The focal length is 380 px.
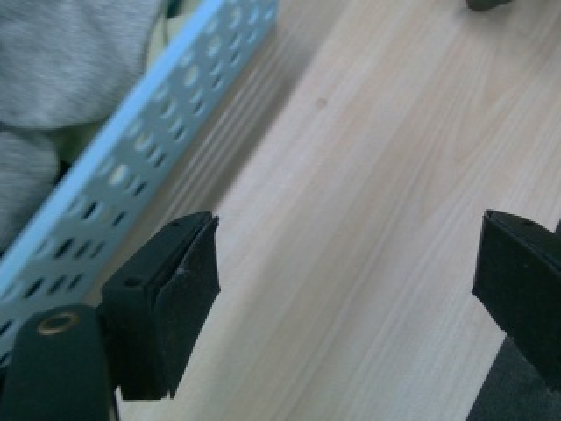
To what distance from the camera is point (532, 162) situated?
0.695 ft

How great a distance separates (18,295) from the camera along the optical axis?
0.401ft

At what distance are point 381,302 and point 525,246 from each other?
12.5 cm

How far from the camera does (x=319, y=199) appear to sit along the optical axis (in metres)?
0.199

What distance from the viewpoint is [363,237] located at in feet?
0.649

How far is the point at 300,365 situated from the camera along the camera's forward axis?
0.612ft

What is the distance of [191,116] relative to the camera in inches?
6.83

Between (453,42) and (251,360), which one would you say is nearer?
(251,360)

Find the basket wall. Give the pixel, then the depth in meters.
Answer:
[114, 185], 0.140 meters

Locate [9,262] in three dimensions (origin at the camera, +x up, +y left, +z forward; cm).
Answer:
(-1.4, 7.2, 10.7)

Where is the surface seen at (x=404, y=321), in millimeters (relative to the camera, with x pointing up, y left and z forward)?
(-58, -65, 194)

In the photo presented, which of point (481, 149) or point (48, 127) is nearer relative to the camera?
point (48, 127)

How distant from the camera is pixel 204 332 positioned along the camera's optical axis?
18.5 centimetres

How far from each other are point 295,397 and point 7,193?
0.495 feet

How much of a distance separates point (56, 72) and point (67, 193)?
0.084 metres

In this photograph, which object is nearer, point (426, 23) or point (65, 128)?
point (65, 128)

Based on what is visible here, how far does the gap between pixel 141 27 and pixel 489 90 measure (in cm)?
19.1

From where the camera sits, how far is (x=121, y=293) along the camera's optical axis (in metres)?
0.066
